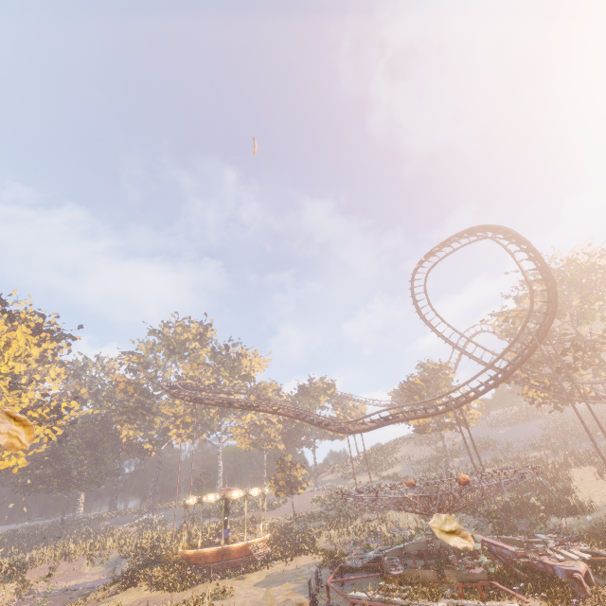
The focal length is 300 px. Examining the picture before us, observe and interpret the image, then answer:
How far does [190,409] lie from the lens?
6281 centimetres

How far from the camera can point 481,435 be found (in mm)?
60031

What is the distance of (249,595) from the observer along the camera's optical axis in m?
16.3

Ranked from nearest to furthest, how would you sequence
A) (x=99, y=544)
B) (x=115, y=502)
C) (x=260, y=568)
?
1. (x=260, y=568)
2. (x=99, y=544)
3. (x=115, y=502)

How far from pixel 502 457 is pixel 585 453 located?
12253mm

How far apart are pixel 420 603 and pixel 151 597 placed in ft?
57.9

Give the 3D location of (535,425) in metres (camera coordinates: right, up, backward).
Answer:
(43.06, -22.71, -56.12)

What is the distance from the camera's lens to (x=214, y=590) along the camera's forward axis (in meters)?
17.3

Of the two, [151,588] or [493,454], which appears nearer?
[151,588]

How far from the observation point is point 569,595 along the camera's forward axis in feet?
34.1

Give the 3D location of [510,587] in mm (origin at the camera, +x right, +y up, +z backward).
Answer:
(8065, -11041, -11758)

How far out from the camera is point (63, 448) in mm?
57125

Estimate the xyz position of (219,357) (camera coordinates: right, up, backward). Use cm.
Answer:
(-1851, -1203, -6694)

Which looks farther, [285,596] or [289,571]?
[289,571]

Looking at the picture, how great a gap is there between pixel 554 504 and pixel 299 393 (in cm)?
4350

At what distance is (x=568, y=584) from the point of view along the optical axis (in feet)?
35.4

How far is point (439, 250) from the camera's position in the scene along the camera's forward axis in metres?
29.3

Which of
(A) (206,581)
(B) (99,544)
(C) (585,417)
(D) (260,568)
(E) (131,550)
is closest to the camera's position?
(A) (206,581)

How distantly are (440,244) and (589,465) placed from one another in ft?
95.1

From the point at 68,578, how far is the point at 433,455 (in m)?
51.2

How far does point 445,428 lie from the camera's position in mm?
41250

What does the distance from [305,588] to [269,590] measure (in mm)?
2083

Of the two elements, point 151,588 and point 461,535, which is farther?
point 151,588
